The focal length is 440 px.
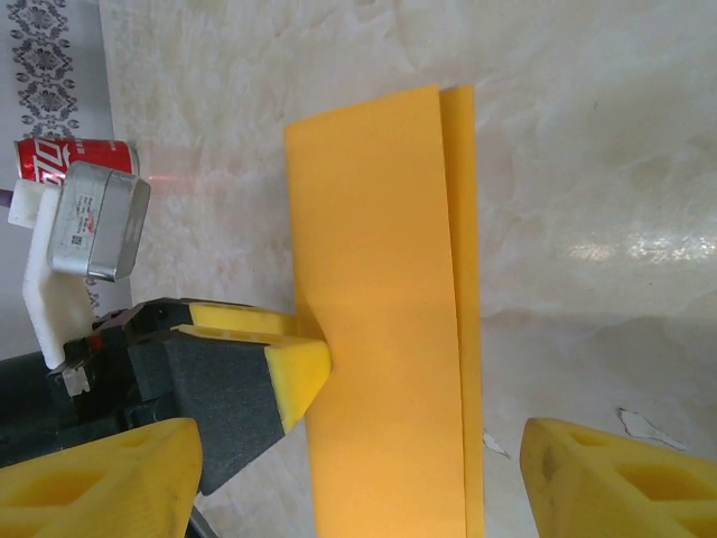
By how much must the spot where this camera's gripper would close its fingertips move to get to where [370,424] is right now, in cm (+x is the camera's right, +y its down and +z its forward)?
(0.5, 3.2, 10.5)

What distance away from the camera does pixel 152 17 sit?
423 millimetres

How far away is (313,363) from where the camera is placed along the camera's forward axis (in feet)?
0.601

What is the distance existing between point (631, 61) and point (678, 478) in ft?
0.321

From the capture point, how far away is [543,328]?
0.451 ft

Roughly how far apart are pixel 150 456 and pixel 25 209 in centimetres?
13.6

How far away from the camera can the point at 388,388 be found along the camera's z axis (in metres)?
0.189

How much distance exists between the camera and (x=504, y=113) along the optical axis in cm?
14.0

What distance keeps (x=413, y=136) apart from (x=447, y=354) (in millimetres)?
84

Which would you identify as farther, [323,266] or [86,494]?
[323,266]

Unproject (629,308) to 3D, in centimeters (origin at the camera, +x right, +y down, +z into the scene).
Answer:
(7.3, 0.9, 11.7)

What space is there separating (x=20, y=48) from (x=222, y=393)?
720mm

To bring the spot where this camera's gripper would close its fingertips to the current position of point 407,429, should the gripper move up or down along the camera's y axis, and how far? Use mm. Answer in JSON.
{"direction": "down", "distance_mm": 30}

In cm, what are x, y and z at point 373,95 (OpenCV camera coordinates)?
(0.6, -7.6, 18.8)

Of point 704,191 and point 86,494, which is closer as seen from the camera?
point 86,494

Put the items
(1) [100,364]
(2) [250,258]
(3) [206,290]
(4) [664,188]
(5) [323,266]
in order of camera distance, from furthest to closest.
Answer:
(3) [206,290] → (2) [250,258] → (5) [323,266] → (1) [100,364] → (4) [664,188]

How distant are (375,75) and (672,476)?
6.68 inches

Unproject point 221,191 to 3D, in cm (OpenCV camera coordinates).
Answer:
(-10.4, -6.2, 33.2)

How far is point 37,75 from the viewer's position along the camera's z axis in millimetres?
623

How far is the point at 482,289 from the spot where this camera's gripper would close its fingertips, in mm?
80

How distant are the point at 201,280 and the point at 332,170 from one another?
9.35 inches

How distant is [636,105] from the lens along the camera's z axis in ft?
0.364

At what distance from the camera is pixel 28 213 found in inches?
6.36

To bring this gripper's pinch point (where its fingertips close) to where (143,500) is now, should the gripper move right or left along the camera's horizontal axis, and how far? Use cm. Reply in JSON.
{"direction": "left", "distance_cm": 3.6}

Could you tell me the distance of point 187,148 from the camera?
38.1 centimetres

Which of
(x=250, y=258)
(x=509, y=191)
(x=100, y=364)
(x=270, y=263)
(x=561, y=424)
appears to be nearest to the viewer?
(x=561, y=424)

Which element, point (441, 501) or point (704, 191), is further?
point (441, 501)
